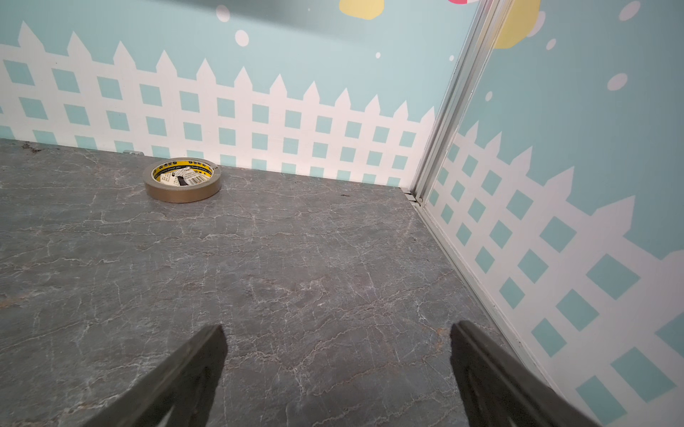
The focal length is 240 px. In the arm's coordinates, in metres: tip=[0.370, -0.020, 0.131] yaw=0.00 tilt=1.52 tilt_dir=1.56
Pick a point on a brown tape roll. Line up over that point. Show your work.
Brown tape roll: at (167, 193)
Spot straight below the gripper: below the image
Offset right in the image ≈ -0.224 m
Offset up in the image ≈ 0.237 m
Image right, in the arm's axes = (cos(yaw), sin(yaw)) = (cos(0.00), sin(0.00)) = (1.000, 0.000)
Image up, in the arm's axes = (-sin(yaw), cos(yaw)) = (0.000, 1.000)
Move = offset right × image right + offset up × image up = -0.224 × (1.000, 0.000) + 0.237 × (0.000, 1.000) = (-0.224, 0.237) m
Goal = tip + move = (0.370, -0.020) + (-0.224, 0.237) = (0.146, 0.217) m
Distance to move = √((-0.224)² + 0.237²) = 0.326 m
Already lined up (within 0.02 m)? 0.326 ≥ 0.02, so no
